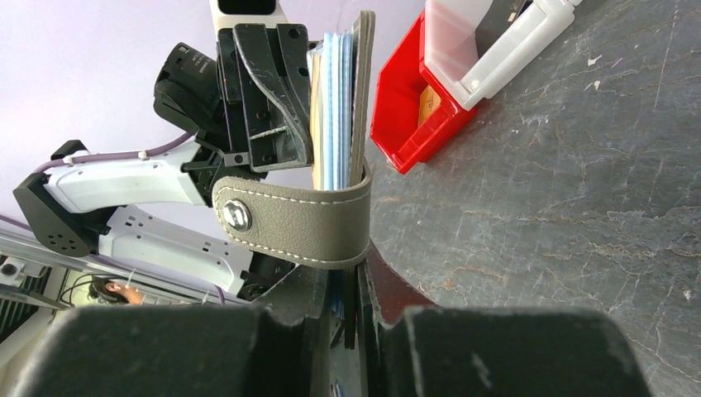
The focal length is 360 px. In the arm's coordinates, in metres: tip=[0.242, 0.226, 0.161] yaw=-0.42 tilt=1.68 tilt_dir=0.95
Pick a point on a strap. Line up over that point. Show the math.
Strap: pixel (307, 225)
Going straight down, the gripper lands at: (593, 338)
Gap right in the image ≈ 0.033 m (measured in the arm's xy plane; from this camera angle, the point appears left of the landing spot)
Gap up in the image ≈ -0.039 m (measured in the arm's xy plane; from this camera angle, the point appears above the landing spot)
Image right, in the arm's axes = (cos(yaw), sin(yaw)) = (cos(-0.42), sin(-0.42)) = (0.913, -0.408)
Image up, in the arm's axes = (-sin(yaw), cos(yaw)) = (0.408, 0.913)
Move = gap right × image right + gap up × image up = 0.033 × (0.913, -0.408) + (-0.039) × (0.408, 0.913) = (0.014, -0.049) m
Goal = tip + move = (0.242, 0.226) + (0.014, -0.049) = (0.256, 0.177) m
Length of the move = √(0.014² + (-0.049)²) = 0.051 m
Lined up before the move (within 0.02 m)? 0.051 ≥ 0.02, so no
